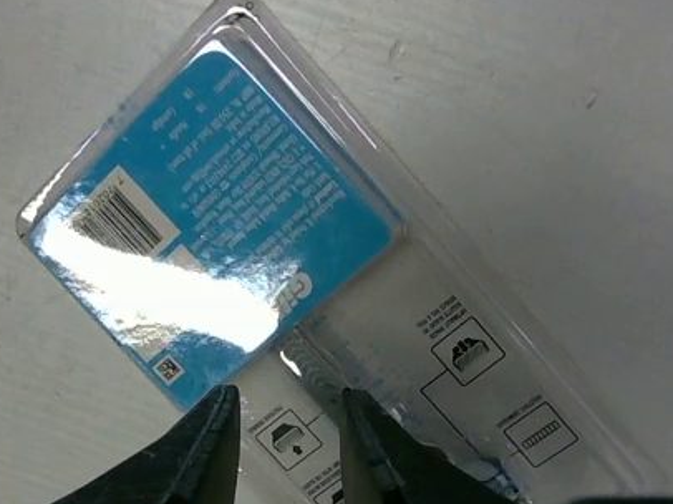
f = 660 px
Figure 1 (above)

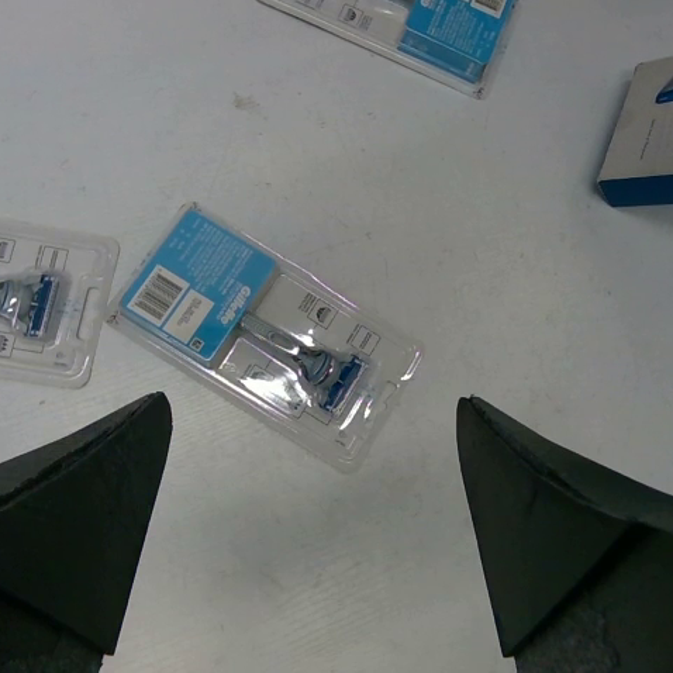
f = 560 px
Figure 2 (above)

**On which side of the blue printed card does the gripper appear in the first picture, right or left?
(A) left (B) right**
(B)

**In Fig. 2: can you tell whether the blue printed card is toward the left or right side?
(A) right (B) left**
(B)

